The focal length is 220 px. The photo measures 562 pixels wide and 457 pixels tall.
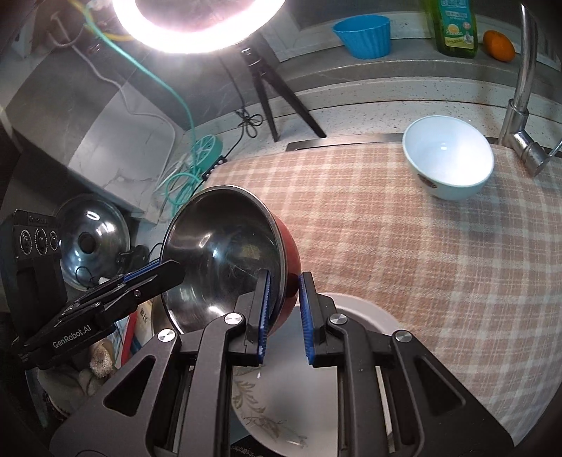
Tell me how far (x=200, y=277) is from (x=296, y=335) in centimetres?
11.6

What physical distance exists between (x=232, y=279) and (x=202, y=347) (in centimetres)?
10.0

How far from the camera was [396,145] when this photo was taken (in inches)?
10.48

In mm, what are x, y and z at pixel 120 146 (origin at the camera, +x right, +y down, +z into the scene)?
(-438, -207, 440)

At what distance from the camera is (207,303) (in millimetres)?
155

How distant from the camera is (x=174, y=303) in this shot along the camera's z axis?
0.14 m

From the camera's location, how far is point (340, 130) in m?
0.36

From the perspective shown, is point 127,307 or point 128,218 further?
point 128,218

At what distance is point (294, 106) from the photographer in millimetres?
328

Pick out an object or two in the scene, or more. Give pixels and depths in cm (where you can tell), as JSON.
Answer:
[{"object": "pot lid", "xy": [92, 242]}, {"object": "white bowl", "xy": [449, 161], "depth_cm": 19.1}, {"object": "checked cloth", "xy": [404, 246], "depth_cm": 21.0}]

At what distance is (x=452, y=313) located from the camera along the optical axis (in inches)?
6.16

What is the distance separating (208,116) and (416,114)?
0.52m

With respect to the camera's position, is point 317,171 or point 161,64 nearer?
point 317,171

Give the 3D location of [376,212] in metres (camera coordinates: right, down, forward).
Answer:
(0.114, -0.013, 0.243)

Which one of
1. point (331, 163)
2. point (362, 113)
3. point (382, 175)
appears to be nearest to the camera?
point (382, 175)

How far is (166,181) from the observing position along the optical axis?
0.47 meters

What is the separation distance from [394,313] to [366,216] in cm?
11.7

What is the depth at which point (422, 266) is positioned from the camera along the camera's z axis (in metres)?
0.19
